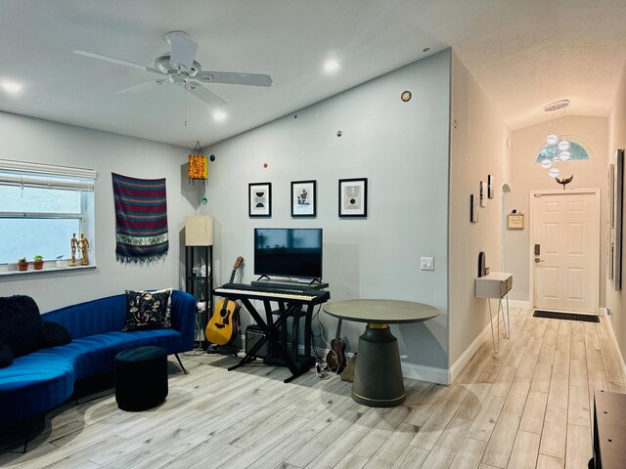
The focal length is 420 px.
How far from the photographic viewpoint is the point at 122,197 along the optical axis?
4430 mm

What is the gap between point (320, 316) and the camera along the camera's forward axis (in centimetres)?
433

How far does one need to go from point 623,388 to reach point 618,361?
0.75 meters

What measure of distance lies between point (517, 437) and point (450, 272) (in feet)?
4.52

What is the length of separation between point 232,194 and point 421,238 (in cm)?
234

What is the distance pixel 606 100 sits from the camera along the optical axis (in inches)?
213

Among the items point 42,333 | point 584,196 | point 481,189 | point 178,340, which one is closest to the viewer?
point 42,333

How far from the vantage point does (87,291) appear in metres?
4.13

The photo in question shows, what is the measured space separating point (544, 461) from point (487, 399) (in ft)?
2.98

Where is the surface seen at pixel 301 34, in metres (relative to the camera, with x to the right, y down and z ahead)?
(-0.08, -1.39, 2.90)

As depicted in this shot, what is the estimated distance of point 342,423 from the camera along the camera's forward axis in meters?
2.91

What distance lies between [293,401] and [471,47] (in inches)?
131

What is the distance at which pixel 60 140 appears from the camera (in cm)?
392

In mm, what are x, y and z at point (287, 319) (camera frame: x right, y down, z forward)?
(-270, 882, 4359)

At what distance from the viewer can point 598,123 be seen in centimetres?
641

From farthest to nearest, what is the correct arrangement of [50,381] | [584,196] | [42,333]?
[584,196]
[42,333]
[50,381]

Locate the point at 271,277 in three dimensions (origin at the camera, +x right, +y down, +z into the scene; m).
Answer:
(-0.45, 0.46, 4.51)

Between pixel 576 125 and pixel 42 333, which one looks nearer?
pixel 42 333

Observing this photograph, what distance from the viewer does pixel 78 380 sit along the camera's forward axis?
3.29m

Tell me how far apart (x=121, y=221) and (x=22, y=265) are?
102cm

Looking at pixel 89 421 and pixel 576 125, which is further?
pixel 576 125

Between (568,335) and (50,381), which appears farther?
(568,335)

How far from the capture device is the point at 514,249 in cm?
709
